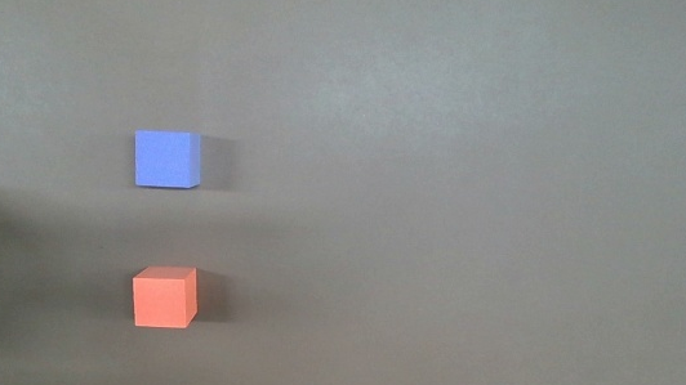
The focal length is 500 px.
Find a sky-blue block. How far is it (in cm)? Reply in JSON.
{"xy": [168, 156], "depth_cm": 54.9}
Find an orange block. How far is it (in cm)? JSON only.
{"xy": [165, 298], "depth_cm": 58.6}
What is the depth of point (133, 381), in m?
0.68
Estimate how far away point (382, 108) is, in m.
0.59
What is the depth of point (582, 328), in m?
0.64
